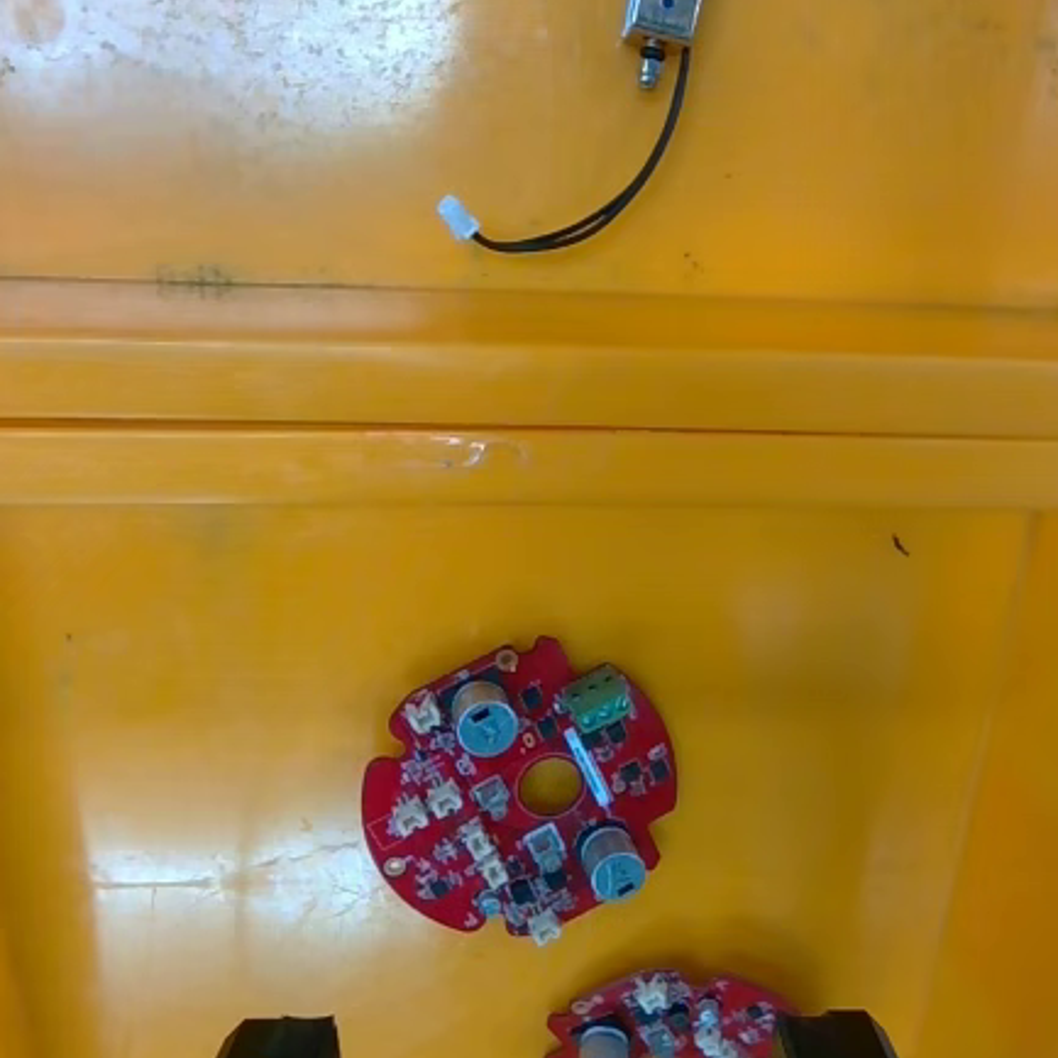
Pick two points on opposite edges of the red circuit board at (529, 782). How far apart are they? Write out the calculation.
True size ~ 9.1 cm
Edges: (389, 882), (646, 700)
Size in pixels = sqrt((646 - 389)**2 + (882 - 700)**2) = 315 px
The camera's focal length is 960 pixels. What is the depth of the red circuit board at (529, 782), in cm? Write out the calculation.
Distance from the camera = focal length * true size / size in pixels = 960 * 9.1 / 315 = 27.7 cm
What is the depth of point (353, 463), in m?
0.182
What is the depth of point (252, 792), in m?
0.280
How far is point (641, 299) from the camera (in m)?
0.236
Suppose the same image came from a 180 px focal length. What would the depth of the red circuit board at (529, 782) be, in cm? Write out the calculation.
Distance from the camera = focal length * true size / size in pixels = 180 * 9.1 / 315 = 5.2 cm
